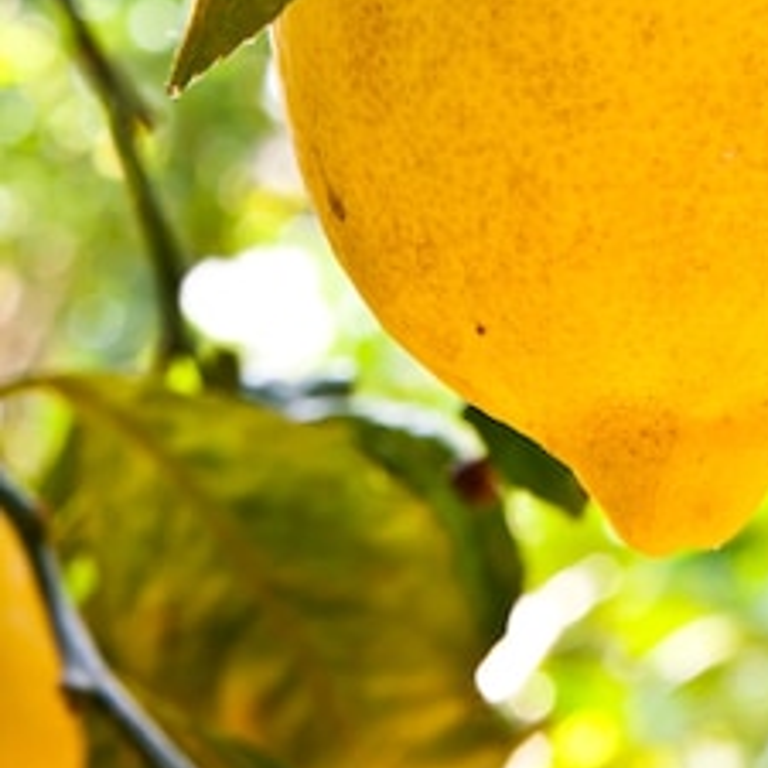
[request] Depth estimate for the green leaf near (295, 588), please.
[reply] About 51.7 cm
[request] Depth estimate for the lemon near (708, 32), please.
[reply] About 34.8 cm
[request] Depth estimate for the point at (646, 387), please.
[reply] About 35.8 cm
